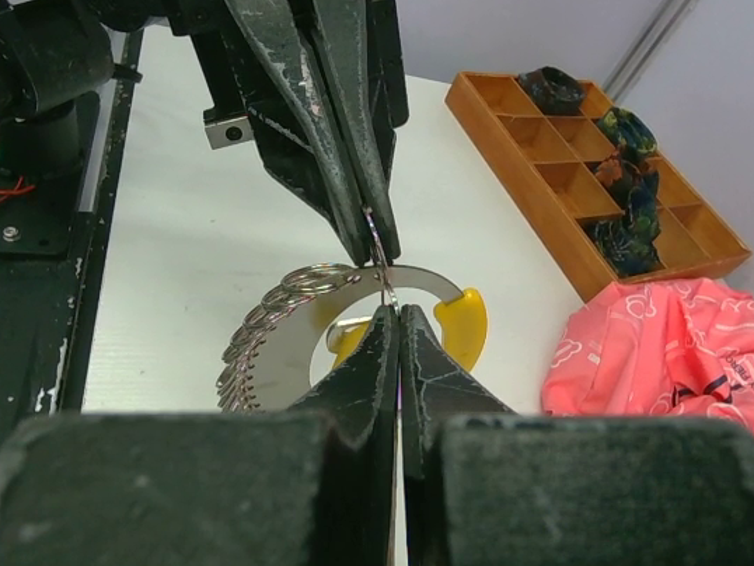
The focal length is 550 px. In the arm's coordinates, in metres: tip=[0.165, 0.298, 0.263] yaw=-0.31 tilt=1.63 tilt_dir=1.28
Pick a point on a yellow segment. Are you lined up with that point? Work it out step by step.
Yellow segment: at (461, 318)
Spot straight below the gripper: (253, 552)
Error right in the image ≈ 0.027 m
Error up in the image ≈ 0.017 m
Image right, in the arm's axes = (cos(yaw), sin(yaw)) = (cos(-0.31), sin(-0.31)) = (0.952, -0.305)
Image up, in the arm's axes = (-sin(yaw), cos(yaw)) = (0.305, 0.952)
Move = error right · image right + error up · image up = 0.027 · (0.952, -0.305) + 0.017 · (0.305, 0.952) = (0.031, 0.008) m
Target = tip + move = (0.165, 0.298) + (0.031, 0.008) = (0.196, 0.306) m
Length of the move = √(0.031² + 0.008²) = 0.032 m
Lined up (within 0.02 m)? 0.032 ≥ 0.02, so no
